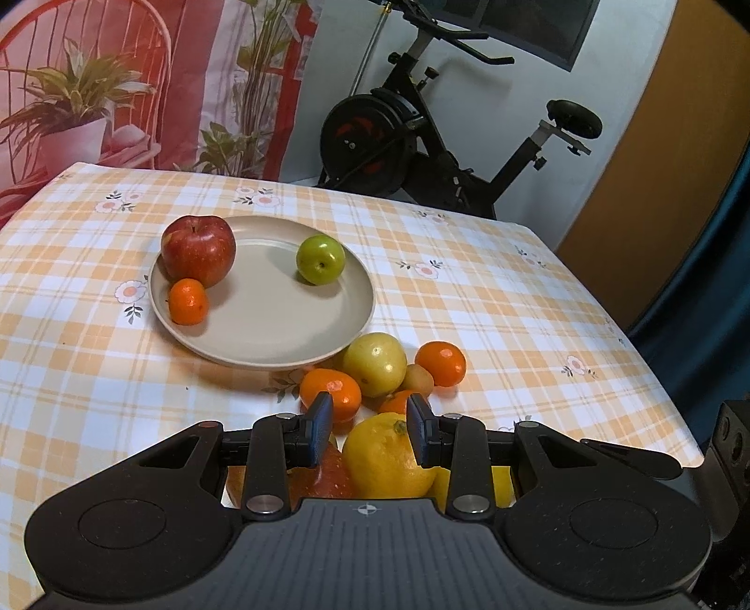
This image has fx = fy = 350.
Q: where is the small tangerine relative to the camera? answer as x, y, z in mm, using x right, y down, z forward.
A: -129, -12, 231
